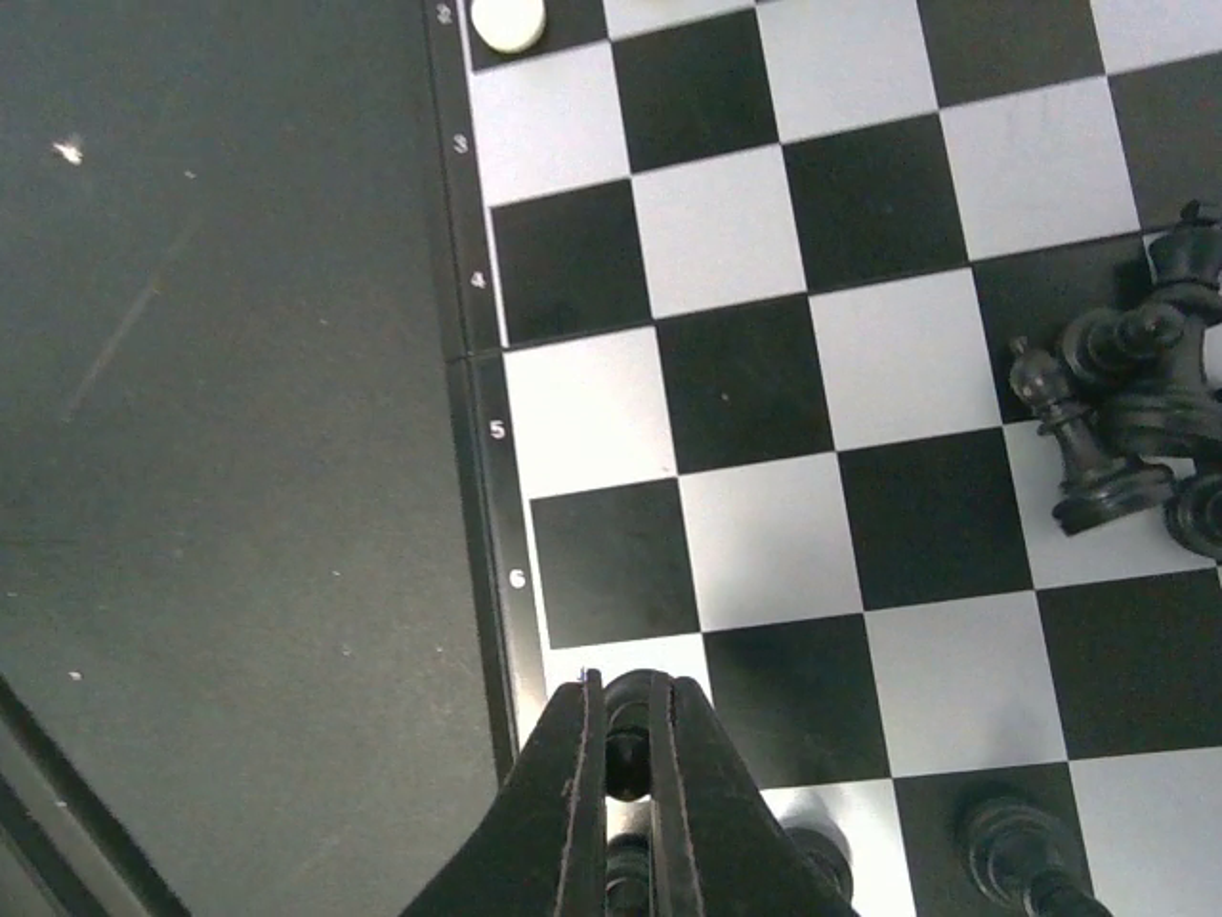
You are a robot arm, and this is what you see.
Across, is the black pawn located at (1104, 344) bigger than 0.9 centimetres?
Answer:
Yes.
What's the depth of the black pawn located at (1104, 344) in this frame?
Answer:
13.1 centimetres.
